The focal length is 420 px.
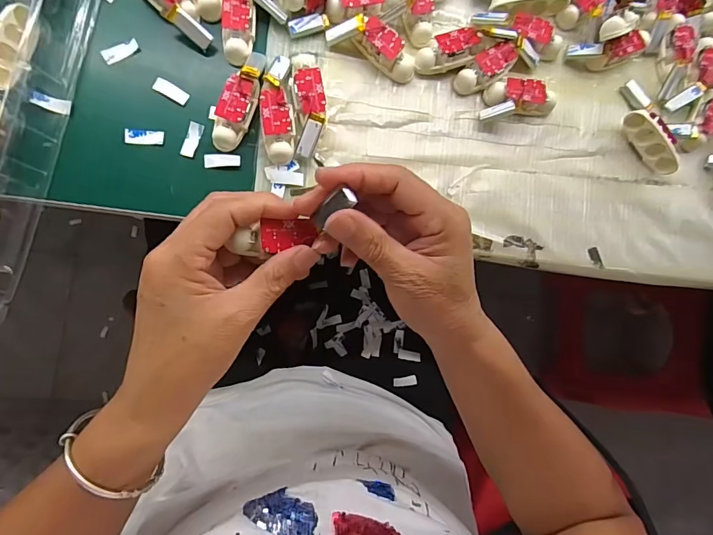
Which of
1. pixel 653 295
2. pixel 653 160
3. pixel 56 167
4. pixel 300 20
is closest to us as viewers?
pixel 56 167

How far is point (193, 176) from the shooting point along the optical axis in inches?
12.76

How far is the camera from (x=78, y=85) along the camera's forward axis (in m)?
0.313

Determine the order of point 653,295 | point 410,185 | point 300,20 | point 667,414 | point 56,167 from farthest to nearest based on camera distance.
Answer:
point 667,414 → point 653,295 → point 300,20 → point 56,167 → point 410,185

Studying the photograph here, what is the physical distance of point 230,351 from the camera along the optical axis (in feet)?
0.757

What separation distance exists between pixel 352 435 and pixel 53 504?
21.2cm

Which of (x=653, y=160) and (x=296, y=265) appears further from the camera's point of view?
(x=653, y=160)

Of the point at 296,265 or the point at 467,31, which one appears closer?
the point at 296,265

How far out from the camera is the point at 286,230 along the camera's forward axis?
0.251 meters

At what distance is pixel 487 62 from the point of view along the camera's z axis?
0.349 metres

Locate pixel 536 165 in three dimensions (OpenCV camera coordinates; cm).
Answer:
(16.0, -9.1, 37.1)

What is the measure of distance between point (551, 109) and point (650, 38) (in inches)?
4.61

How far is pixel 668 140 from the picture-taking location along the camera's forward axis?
0.363m

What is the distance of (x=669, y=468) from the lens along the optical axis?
1.309 metres

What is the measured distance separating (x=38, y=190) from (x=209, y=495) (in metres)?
0.261

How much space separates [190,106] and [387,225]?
0.621 feet

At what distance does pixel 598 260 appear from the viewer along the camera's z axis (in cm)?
37.0

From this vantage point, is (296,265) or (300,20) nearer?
(296,265)

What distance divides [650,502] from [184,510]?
1736mm

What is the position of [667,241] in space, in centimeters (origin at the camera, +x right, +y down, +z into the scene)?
(28.4, -2.4, 38.1)

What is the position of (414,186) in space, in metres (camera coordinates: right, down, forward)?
(0.032, -0.045, 0.230)

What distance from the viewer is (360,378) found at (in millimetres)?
473

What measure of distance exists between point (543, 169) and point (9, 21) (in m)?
0.422
